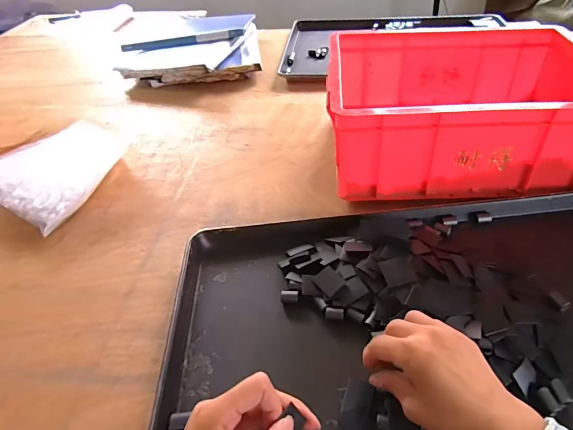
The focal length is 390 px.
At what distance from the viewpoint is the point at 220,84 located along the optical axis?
91.2 centimetres

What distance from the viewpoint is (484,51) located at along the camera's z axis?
66.3 centimetres

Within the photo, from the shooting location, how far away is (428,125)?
18.30 inches

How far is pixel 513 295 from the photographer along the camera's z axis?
1.356 ft

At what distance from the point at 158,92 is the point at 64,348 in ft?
2.068

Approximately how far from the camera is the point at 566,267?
44.3cm

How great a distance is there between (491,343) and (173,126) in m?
0.675

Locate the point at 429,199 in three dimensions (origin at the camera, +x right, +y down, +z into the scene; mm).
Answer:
(208, -22, 541)

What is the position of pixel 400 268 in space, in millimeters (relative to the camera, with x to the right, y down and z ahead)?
(128, 60, 425)

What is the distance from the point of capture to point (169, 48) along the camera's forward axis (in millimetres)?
990

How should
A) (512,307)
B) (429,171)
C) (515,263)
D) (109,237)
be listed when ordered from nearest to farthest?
1. (512,307)
2. (515,263)
3. (429,171)
4. (109,237)

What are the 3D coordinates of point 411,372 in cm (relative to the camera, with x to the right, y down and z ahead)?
(9.5, 11.9, 29.1)

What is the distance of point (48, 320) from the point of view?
1.578ft

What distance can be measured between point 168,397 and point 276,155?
1.346ft

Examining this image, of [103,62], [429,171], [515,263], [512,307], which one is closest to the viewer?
[512,307]

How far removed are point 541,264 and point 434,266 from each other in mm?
148

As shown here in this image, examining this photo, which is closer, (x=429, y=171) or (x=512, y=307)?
(x=512, y=307)

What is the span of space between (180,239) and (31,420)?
0.237 metres

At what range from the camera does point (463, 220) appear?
506mm

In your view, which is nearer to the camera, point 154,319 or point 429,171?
point 154,319

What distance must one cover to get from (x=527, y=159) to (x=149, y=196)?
556 millimetres

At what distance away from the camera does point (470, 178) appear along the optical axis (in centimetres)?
51.7

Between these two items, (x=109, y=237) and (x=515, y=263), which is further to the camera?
(x=109, y=237)
